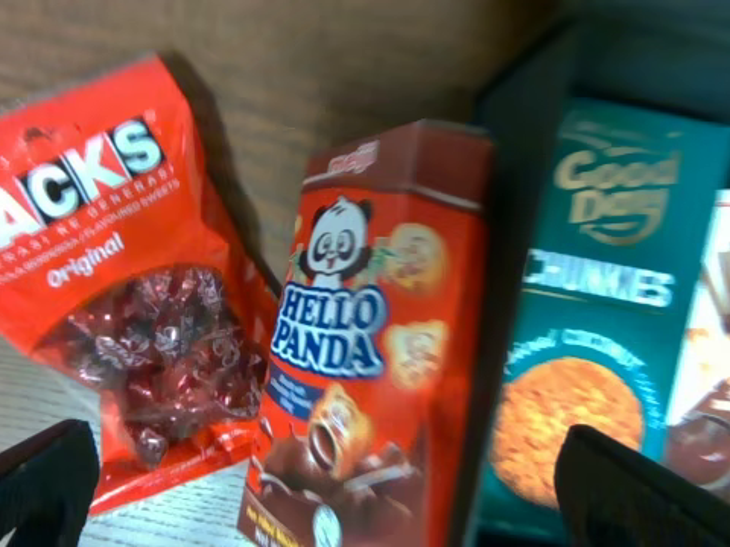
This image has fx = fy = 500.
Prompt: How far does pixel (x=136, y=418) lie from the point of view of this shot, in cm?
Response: I'd say 18.3 centimeters.

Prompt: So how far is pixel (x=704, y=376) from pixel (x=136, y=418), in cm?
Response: The distance is about 22.3 centimeters.

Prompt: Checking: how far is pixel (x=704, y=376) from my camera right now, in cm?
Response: Close to 20.5 centimeters.

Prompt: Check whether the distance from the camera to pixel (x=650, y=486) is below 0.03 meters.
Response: no

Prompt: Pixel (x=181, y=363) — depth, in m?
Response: It's about 0.182 meters away.

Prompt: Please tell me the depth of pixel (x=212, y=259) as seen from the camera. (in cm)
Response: About 19.2 centimeters from the camera.

